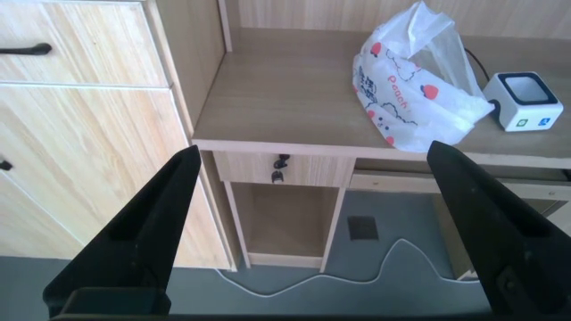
When the spot at pixel 517,215 and the white barcode scanner at 526,101 are compared by camera distance, the farther is the white barcode scanner at 526,101.
In camera coordinates, the spot at pixel 540,251 has a depth of 7.3 centimeters.
The white shopping bag at 410,85 appears at a camera distance of 46.9 centimeters.
Ranking the spot at pixel 120,143 and the spot at pixel 255,24 by depth, the farther comes out as the spot at pixel 255,24.
Of the spot at pixel 31,277 and the spot at pixel 120,178, the camera is closer to the spot at pixel 120,178.
The image puts the spot at pixel 517,168 at a depth of 57.1 centimeters.
